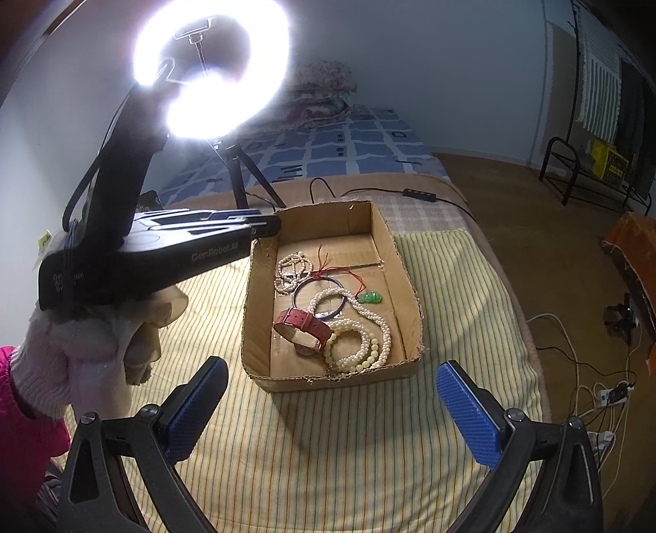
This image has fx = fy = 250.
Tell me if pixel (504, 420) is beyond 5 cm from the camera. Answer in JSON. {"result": true}
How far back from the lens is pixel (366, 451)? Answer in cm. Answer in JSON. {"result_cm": 20.9}
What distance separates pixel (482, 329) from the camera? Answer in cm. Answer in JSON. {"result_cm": 27.4}
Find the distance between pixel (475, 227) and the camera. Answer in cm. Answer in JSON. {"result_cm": 42.8}
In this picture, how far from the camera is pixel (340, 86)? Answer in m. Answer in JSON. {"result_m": 0.822}
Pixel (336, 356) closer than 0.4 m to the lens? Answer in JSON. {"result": true}
